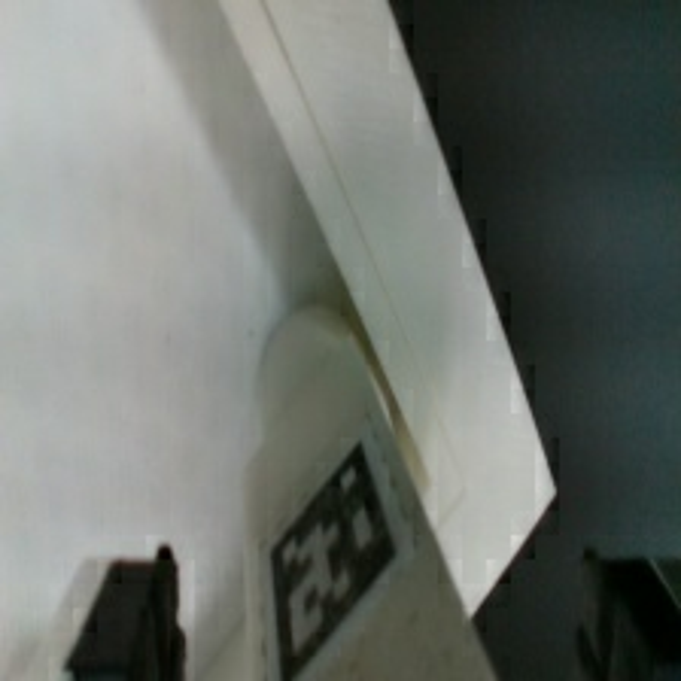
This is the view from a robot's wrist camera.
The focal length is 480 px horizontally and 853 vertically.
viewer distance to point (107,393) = 125 mm.
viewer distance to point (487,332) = 117 mm.
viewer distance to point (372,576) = 72 mm.
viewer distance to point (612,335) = 161 mm.
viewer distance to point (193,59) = 115 mm.
